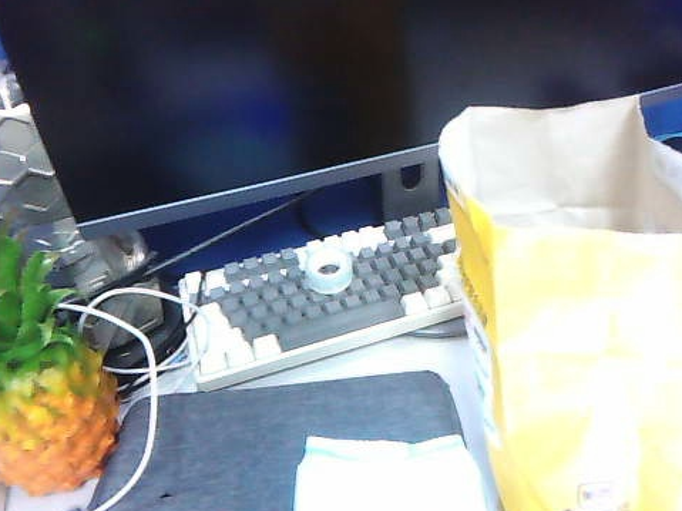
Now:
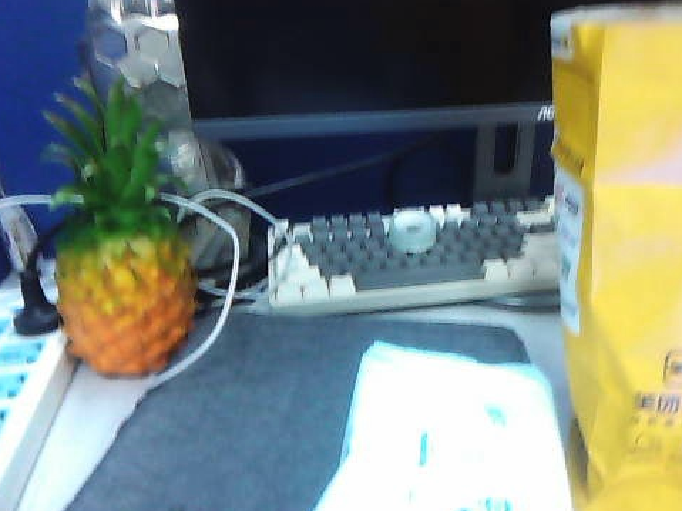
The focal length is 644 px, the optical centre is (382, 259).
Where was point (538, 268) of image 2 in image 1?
[455, 295]
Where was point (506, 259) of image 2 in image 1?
[423, 291]
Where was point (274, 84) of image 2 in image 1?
[159, 173]
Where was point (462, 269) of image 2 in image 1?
[382, 308]
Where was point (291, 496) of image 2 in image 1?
out of view
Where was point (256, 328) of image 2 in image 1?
[187, 417]
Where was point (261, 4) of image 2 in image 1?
[128, 99]
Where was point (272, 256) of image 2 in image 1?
[189, 322]
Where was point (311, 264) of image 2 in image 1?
[231, 325]
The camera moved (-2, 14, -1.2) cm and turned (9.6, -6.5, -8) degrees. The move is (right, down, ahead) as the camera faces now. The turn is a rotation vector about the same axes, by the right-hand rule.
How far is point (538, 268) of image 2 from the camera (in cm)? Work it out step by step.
Match in image 1: (455, 295)
Lens distortion: small
Corrected for the turn = (455, 295) rotated by (-9.6, 6.5, 8) degrees = (519, 423)
Disparity in y = 423 − 268 = 155 px
Pixels from centre = 423 − 259 = 164 px
Depth = (focal length × move down − pixels from centre × move ahead) ÷ disparity = (644 × 14 − 164 × (-1.2)) ÷ 155 = (9016 − (-196.8)) ÷ 155 = 9212.8 ÷ 155 = 59.4 cm
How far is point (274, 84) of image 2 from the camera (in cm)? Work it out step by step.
Match in image 1: (159, 173)
Lens distortion: small
Corrected for the turn = (159, 173) rotated by (-9.6, 6.5, 8) degrees = (246, 258)
Disparity in y = 258 − 84 = 174 px
Pixels from centre = 258 − 259 = -1 px
Depth = (focal length × move down − pixels from centre × move ahead) ÷ disparity = (644 × 14 − (-1) × (-1.2)) ÷ 174 = (9016 − 1.2) ÷ 174 = 9014.8 ÷ 174 = 51.8 cm
